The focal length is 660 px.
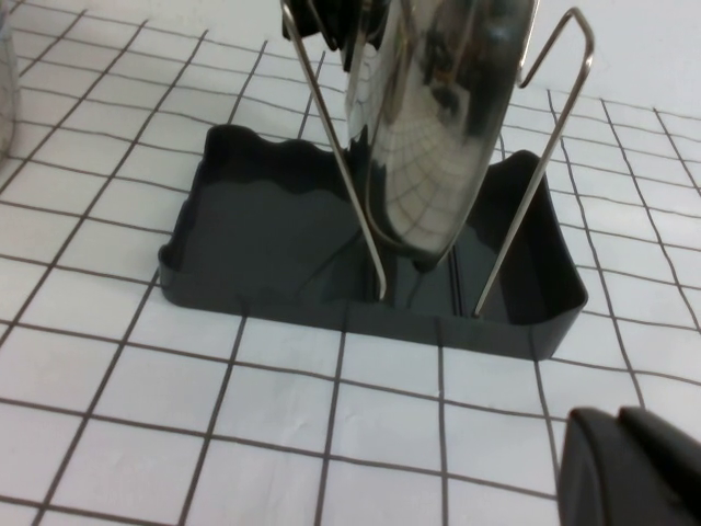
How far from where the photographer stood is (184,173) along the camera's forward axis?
0.409m

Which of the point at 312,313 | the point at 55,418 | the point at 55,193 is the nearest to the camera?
the point at 55,418

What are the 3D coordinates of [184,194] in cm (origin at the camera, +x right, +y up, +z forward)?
(-9.6, 5.2, 39.6)

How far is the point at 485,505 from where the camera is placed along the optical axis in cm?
27.1

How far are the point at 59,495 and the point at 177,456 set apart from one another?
0.045m

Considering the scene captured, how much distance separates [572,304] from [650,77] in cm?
24.6

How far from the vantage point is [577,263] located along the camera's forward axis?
0.404m

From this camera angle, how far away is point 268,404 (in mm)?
291

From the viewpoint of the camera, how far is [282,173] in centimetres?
42.3

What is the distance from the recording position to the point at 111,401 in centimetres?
28.1

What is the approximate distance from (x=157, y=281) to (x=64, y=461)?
10.6cm

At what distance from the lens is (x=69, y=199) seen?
0.374 m

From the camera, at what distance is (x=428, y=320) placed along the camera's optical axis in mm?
318

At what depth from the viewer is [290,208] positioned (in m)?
0.400

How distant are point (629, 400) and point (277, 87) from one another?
13.20 inches

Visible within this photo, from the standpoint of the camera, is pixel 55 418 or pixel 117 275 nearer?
pixel 55 418

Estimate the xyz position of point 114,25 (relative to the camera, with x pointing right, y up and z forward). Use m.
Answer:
(-0.187, 0.208, 0.540)

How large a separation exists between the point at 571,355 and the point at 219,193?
0.725ft

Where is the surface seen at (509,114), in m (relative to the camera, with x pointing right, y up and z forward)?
(0.132, 0.133, 0.527)

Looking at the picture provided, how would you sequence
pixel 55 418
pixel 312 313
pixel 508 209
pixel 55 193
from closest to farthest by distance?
1. pixel 55 418
2. pixel 312 313
3. pixel 55 193
4. pixel 508 209

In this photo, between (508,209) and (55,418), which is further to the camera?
(508,209)

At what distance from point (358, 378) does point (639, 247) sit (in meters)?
0.225

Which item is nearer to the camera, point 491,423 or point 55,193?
point 491,423
